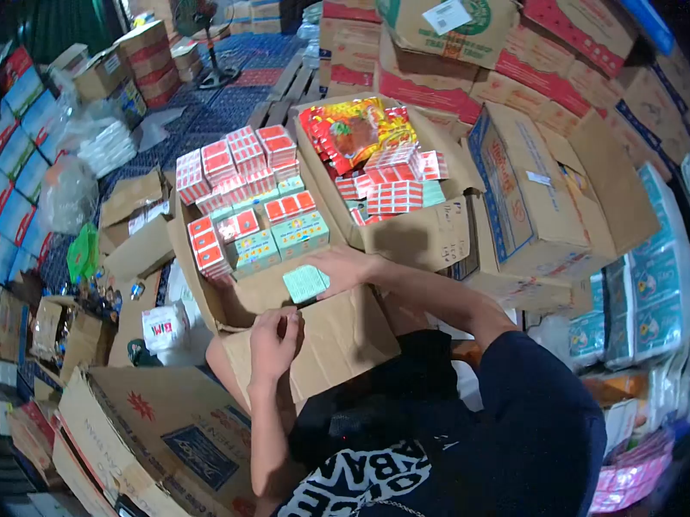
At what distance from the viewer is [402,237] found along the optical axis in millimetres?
543

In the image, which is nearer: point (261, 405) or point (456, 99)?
point (261, 405)

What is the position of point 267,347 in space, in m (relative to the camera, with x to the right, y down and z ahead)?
(-0.128, 0.148, 0.411)

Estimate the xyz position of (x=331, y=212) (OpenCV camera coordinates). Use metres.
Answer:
(-0.031, -0.106, 0.613)

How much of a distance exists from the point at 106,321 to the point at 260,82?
1.902 meters

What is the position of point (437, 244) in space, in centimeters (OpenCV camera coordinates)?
(21.0, -3.1, 57.7)

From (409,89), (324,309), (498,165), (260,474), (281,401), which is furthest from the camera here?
(409,89)

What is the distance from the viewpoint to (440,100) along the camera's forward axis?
2.448ft

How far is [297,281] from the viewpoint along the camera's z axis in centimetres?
54.1

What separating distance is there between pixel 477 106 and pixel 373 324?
33.35 inches

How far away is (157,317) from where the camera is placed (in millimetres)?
795

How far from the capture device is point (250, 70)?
177.8cm

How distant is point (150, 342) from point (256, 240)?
0.627m

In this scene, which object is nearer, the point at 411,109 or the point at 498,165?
the point at 498,165

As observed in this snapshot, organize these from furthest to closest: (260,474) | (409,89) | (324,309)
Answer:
(409,89) → (324,309) → (260,474)

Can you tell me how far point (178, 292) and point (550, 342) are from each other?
5.627 ft

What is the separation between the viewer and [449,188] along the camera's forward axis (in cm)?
63.1

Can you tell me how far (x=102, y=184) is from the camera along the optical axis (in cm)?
116.3

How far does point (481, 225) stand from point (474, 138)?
0.343 meters

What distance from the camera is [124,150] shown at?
3.768 feet

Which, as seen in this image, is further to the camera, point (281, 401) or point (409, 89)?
point (409, 89)

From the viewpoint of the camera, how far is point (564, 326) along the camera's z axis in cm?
101.5

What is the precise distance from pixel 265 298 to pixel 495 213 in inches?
26.46
